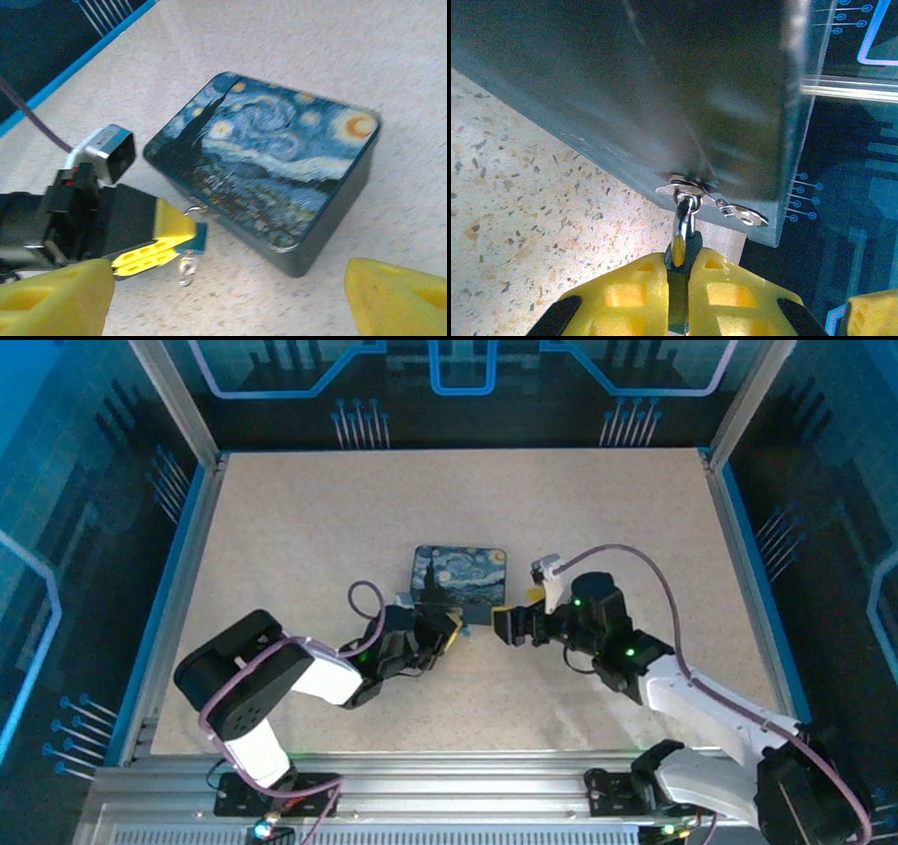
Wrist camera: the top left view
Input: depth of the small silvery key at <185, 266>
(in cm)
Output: 26.1
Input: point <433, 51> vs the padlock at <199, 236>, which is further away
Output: point <433, 51>
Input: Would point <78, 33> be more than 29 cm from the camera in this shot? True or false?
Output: true
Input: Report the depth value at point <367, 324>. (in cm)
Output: 8.1
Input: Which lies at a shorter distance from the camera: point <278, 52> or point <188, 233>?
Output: point <188, 233>
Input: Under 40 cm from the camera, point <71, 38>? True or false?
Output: false
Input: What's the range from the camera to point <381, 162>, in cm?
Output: 26.1
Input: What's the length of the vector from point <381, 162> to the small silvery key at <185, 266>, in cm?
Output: 21.3
